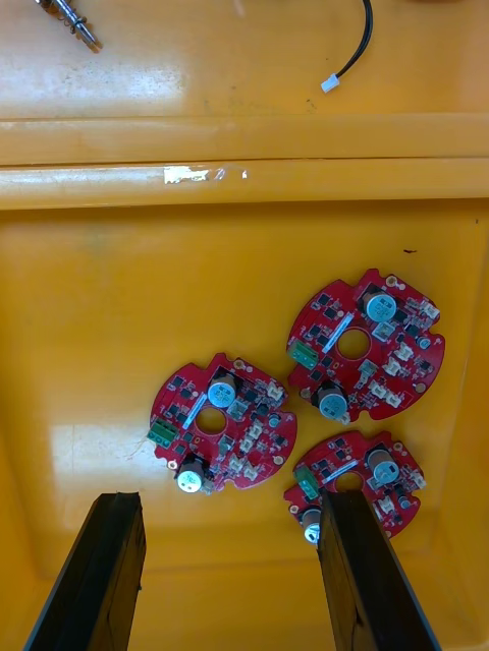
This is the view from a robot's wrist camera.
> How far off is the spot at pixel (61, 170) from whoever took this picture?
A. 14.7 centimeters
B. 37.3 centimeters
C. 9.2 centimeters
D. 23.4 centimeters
A. 14.7 centimeters
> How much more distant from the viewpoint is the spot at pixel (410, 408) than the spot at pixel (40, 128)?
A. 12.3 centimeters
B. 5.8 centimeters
A. 12.3 centimeters
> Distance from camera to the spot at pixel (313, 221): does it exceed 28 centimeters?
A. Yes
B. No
B. No
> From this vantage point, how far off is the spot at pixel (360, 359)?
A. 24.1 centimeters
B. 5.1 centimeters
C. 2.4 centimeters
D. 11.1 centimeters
A. 24.1 centimeters
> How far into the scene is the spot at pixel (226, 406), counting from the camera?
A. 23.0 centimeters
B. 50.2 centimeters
A. 23.0 centimeters
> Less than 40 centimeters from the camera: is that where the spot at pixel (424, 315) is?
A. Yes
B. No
A. Yes
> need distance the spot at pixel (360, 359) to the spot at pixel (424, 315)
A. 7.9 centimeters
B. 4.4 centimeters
B. 4.4 centimeters
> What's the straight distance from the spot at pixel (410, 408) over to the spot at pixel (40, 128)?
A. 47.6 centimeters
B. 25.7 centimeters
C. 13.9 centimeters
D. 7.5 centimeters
B. 25.7 centimeters
